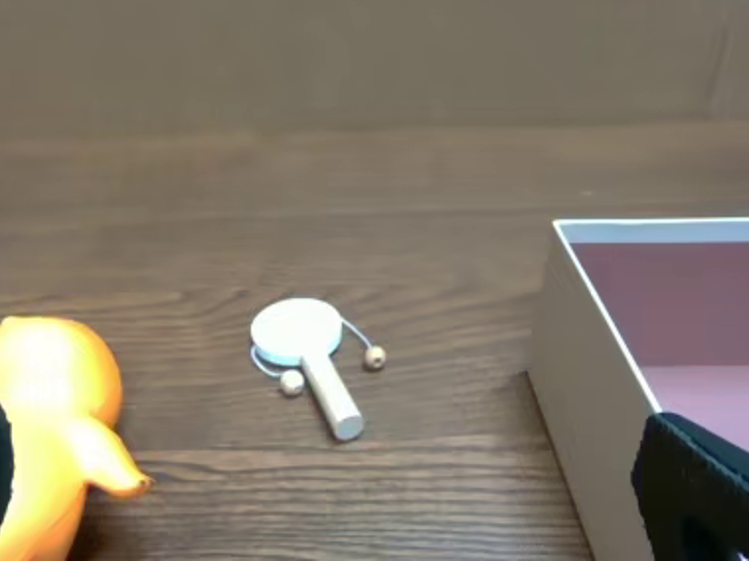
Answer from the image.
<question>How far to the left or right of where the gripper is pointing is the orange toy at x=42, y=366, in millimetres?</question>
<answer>left by 119 mm</answer>
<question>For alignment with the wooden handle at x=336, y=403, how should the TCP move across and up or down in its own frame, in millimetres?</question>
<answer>right by 3 mm and down by 141 mm</answer>
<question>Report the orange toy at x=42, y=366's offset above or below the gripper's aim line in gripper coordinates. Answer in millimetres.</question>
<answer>down by 102 mm</answer>
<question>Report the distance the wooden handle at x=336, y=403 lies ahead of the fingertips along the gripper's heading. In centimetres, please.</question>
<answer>15.8 cm</answer>
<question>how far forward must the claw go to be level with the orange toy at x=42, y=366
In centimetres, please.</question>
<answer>13.7 cm</answer>
